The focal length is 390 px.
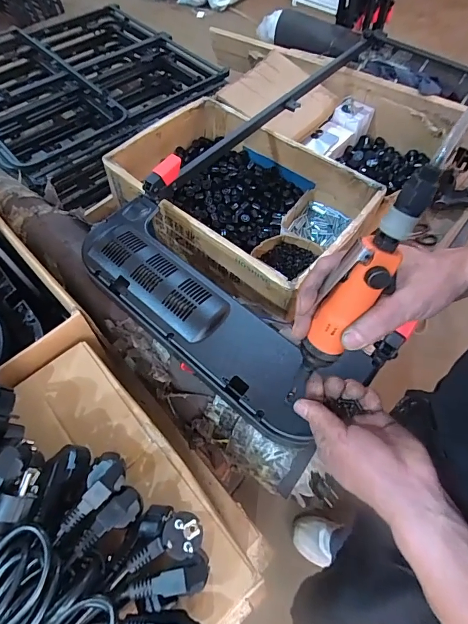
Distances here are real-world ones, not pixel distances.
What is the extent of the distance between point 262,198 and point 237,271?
0.299m

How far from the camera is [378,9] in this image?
1.112m

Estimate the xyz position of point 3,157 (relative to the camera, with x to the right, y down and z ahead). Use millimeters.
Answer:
(-885, -598, 1393)

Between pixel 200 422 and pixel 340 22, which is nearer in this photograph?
pixel 200 422

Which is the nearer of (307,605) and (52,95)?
(307,605)

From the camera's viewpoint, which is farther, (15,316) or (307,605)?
(307,605)

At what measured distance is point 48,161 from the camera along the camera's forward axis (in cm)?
136.1

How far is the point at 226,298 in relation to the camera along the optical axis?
22.79 inches

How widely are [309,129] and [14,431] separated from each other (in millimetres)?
941

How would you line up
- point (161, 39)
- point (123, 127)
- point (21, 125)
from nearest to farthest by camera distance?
point (123, 127)
point (21, 125)
point (161, 39)

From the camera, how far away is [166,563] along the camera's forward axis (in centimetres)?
37.4

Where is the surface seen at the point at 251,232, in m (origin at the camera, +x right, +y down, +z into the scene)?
(0.041, -0.196, 0.900)

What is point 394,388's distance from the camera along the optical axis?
59.5 centimetres

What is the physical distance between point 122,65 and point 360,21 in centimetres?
142.4

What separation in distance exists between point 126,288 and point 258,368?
0.754 ft

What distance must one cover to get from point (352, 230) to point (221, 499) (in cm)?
51.5

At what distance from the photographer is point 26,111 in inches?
66.32

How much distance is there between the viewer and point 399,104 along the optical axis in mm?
978

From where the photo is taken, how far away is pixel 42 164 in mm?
1364

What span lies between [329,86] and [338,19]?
13.45 inches

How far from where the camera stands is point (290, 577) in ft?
3.833

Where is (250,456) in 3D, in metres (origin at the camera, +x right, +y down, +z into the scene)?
(0.021, 0.185, 0.540)

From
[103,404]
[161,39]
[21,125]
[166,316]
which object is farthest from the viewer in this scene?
[161,39]
